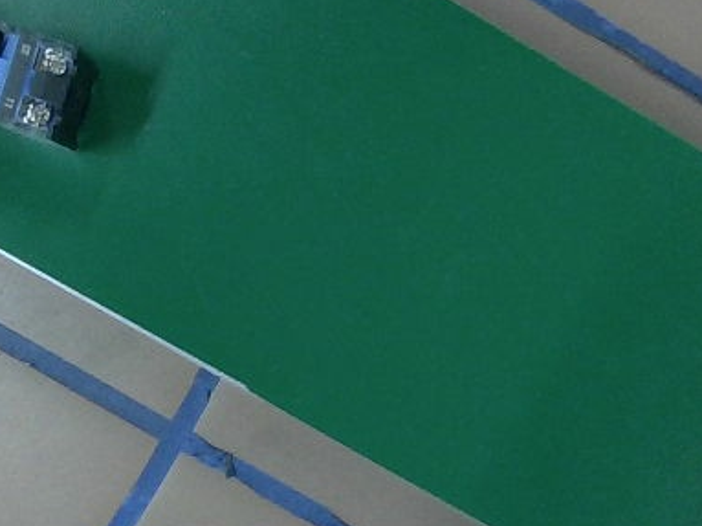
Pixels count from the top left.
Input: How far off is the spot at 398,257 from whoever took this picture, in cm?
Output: 29 cm
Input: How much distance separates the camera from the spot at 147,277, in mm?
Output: 283 mm
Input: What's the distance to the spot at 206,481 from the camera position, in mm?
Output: 361 mm
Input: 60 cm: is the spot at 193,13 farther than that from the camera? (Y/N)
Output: N
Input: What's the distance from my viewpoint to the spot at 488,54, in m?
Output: 0.28 m
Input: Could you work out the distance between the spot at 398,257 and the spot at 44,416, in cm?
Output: 18 cm
